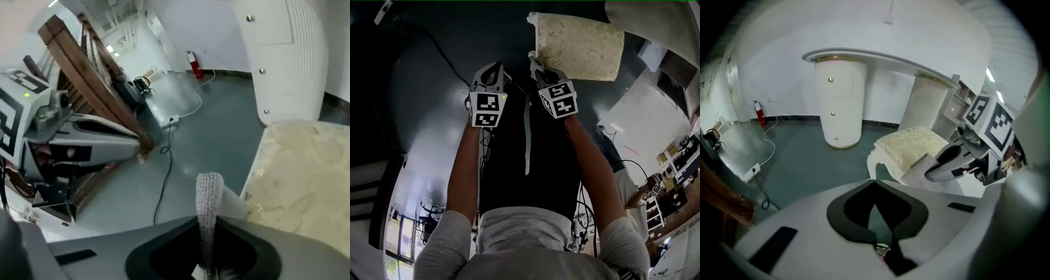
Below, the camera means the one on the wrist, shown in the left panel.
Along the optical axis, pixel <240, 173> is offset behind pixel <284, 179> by 0.468 m.
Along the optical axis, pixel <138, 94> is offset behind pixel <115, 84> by 0.454 m.
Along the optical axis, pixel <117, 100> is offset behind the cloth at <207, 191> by 0.812 m.
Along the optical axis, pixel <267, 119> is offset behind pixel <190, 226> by 0.503 m.
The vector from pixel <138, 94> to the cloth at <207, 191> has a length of 2.630 m.
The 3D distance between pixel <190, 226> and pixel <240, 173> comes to 0.593 m.
